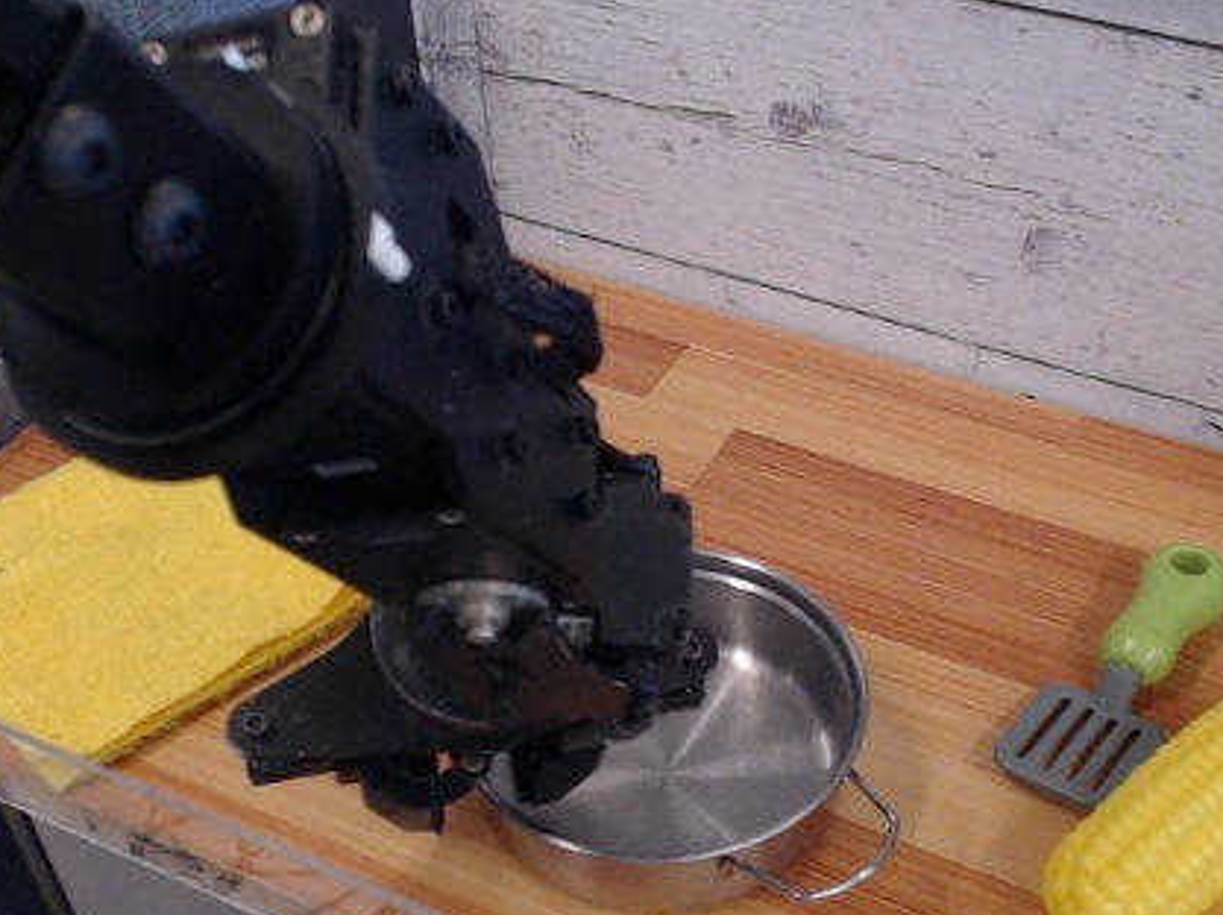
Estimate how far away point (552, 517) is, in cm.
24.8
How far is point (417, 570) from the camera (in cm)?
25.1
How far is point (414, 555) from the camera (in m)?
0.25
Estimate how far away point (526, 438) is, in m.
0.24
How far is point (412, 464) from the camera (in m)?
0.24
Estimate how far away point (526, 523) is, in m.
0.24
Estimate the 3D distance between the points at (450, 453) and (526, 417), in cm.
2.2
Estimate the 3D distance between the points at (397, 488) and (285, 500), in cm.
1.8
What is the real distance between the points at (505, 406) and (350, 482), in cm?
2.3
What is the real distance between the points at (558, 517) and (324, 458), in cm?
3.7
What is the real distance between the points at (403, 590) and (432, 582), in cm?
0.6
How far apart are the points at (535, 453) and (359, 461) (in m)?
0.03
